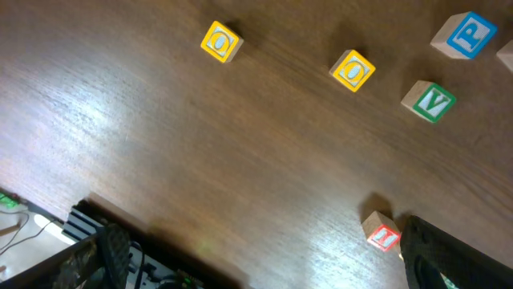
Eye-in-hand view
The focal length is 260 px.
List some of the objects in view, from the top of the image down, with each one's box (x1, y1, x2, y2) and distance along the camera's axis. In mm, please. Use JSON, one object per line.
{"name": "blue letter block", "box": [446, 12, 497, 59], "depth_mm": 231}
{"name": "yellow letter block", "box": [200, 21, 244, 63], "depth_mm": 263}
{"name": "yellow letter block", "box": [329, 50, 376, 92], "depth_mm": 255}

